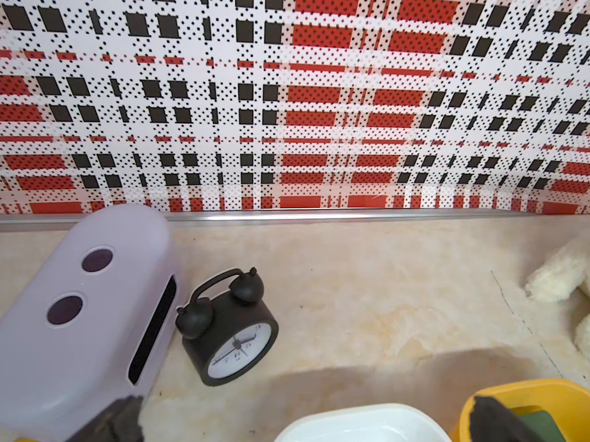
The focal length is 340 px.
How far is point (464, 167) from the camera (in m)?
0.57
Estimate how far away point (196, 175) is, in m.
0.51
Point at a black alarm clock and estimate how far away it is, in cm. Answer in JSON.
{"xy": [230, 328], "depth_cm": 31.0}
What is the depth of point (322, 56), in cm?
40.7
